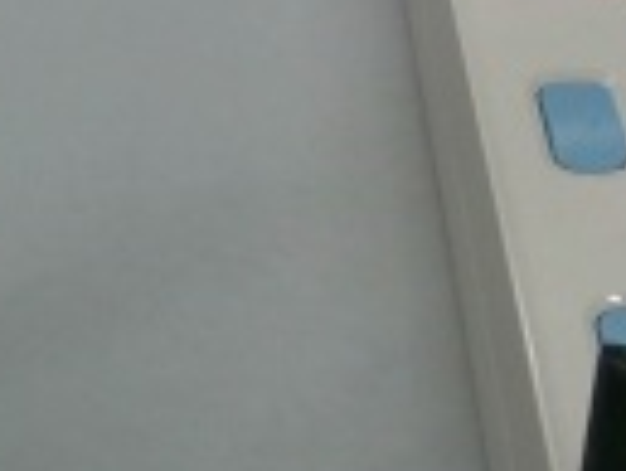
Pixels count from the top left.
Prompt: The small blue switches at column 584, row 128 or pixel column 371, row 114: which one is nearer the camera?
Response: the small blue switches at column 584, row 128

Prompt: So how far away from us is pixel column 322, row 381 in this picture? Report lengths in mm.
Response: about 180mm

Prompt: How far does the camera sit from pixel column 444, row 172? Report lengths in mm.
Response: about 198mm

Prompt: Of pixel column 31, row 94 and pixel column 313, row 454, which sits deeper in the scene?
Response: pixel column 31, row 94

Prompt: From this vantage point, how far off is pixel column 477, row 41? Report lengths in mm.
Response: about 189mm

Prompt: From where this photo was taken, how far away is pixel column 371, row 152? Report lengths in mm.
Response: about 210mm

